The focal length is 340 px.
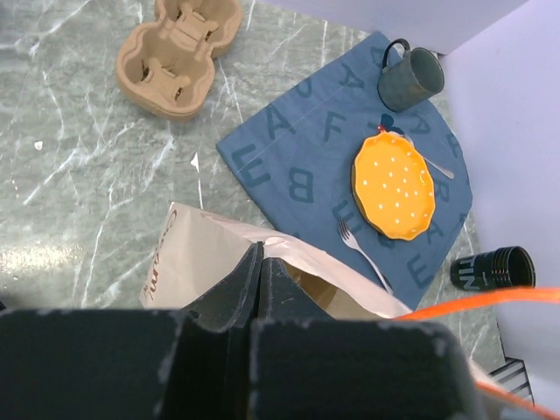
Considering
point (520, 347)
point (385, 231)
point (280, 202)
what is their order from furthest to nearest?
point (520, 347)
point (385, 231)
point (280, 202)

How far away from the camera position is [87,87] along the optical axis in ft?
1.363

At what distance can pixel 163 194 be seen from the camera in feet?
1.422

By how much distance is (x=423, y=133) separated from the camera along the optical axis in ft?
2.290

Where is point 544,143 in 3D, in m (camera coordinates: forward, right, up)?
(0.656, 0.515, 0.134)

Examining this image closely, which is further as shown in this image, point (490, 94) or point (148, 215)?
point (490, 94)

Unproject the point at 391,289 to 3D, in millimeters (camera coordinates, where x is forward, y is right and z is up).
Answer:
(578, 191, -130)

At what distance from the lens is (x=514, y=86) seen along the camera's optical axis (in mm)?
695

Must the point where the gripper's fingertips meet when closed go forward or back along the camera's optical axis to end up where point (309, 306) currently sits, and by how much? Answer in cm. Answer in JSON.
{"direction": "back", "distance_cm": 6.7}

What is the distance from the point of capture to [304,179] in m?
0.535

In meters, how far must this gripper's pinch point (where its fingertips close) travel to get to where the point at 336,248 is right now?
0.401

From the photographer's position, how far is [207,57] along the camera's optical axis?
0.432 meters

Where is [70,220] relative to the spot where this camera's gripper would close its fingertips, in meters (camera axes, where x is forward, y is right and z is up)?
(0.230, -0.227, 0.009)

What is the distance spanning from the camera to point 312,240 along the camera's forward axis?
1.695 feet

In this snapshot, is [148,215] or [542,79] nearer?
[148,215]

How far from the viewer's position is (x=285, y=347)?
3.2 cm

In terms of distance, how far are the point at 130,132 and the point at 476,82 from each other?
739 millimetres

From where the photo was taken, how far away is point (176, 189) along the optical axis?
1.454 ft

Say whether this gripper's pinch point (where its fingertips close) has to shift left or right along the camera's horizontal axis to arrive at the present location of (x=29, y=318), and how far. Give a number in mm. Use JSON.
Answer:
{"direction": "left", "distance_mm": 19}

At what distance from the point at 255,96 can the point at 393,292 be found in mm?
393

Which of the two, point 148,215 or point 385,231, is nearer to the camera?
point 148,215

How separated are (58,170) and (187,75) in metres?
0.196

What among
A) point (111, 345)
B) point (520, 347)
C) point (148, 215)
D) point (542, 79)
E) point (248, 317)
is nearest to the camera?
point (111, 345)

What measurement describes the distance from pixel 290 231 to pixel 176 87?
0.820ft

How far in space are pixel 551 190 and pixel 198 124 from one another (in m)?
0.665

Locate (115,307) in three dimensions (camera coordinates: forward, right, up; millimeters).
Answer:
(384, -184, -108)

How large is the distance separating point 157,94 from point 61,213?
17.1 cm
